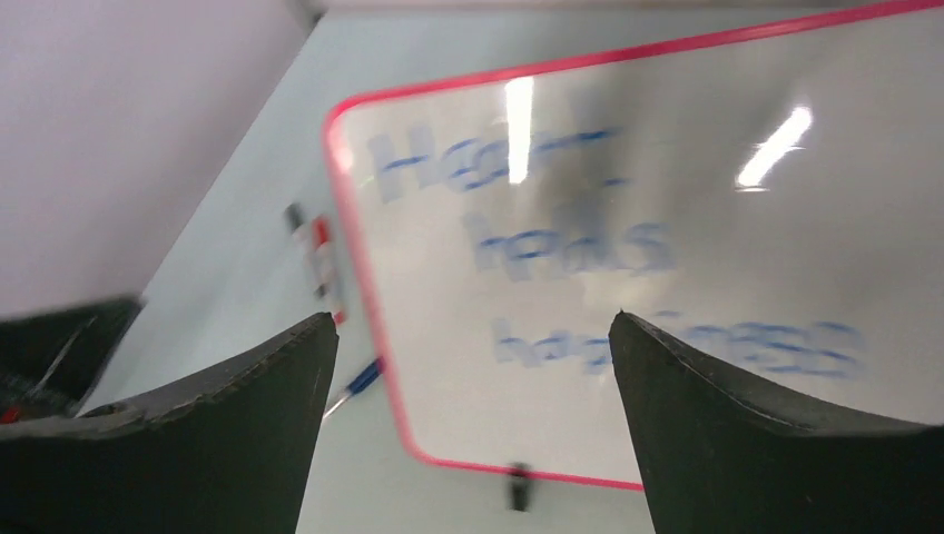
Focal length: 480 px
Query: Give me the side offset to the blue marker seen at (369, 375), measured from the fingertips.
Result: Left by 10.1 cm
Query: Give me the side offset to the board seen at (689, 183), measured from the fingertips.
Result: Right by 11.0 cm
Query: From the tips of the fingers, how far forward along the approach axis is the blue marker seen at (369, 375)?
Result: About 12.9 cm
